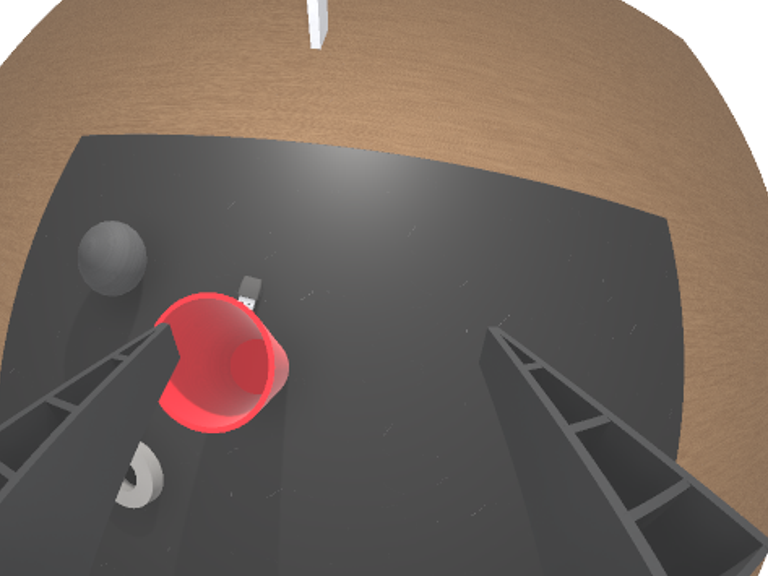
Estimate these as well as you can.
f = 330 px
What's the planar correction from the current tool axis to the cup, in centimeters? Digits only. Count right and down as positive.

[-9.0, 9.6]

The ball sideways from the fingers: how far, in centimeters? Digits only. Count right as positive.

-18.1

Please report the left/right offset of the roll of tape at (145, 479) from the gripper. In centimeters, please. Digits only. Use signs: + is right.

-15.9

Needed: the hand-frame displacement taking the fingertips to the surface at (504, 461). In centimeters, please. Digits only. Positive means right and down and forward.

[13.8, 17.9, 5.7]

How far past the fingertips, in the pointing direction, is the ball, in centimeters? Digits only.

11.5

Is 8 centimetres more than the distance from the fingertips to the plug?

No

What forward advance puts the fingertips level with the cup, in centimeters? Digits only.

9.6

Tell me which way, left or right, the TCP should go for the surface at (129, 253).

left

